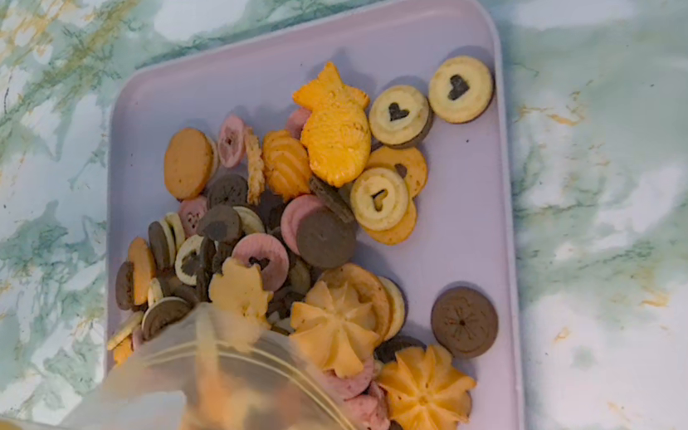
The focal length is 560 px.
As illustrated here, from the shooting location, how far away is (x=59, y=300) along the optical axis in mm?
398

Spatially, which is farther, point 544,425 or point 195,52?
point 195,52

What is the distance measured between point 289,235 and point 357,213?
0.037m

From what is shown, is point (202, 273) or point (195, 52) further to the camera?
point (195, 52)

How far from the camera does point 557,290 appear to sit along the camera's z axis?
10.43 inches

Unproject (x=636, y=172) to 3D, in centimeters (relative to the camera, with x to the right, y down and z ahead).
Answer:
(12.1, -1.8, 25.6)

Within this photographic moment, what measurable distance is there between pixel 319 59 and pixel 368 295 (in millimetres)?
128

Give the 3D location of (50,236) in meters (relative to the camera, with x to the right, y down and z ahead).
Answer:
(-0.232, 0.015, 0.408)

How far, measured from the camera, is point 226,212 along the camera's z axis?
300 mm

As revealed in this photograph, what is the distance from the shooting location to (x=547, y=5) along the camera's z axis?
272 mm

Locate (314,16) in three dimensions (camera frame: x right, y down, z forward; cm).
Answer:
(-1.9, -10.9, 32.2)

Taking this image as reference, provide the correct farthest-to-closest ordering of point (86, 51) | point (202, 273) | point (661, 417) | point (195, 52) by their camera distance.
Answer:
point (86, 51)
point (195, 52)
point (202, 273)
point (661, 417)

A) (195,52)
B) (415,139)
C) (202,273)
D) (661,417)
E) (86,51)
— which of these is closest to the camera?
(661,417)

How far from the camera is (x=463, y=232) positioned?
28.0 cm

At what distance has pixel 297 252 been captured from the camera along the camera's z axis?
286 mm

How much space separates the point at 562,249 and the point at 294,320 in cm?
12.5

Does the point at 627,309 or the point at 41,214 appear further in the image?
the point at 41,214

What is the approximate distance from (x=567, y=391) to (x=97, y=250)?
30.3 cm

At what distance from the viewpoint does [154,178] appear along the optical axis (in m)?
0.362

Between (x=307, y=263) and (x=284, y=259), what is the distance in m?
0.012

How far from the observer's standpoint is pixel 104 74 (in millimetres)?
393

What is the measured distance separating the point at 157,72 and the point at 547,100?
0.239 meters

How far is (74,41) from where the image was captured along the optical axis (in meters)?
0.410
